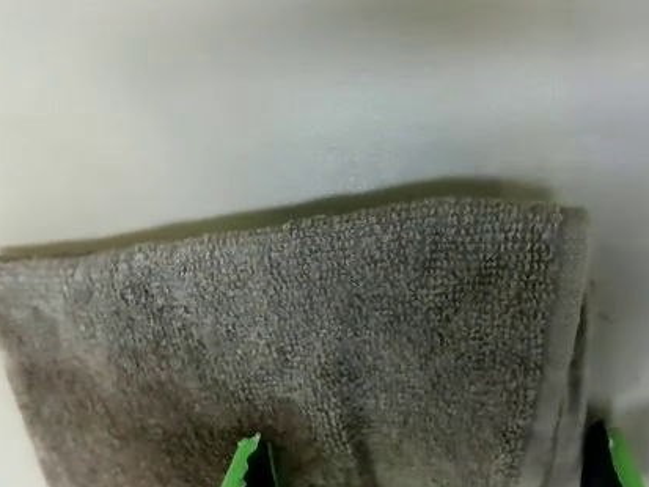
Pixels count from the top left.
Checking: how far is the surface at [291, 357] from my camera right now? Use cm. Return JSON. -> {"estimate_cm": 12.7}
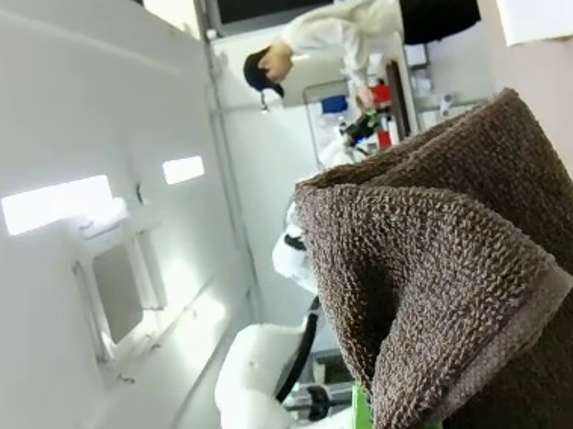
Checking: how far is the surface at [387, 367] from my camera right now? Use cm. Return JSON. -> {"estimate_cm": 11.9}
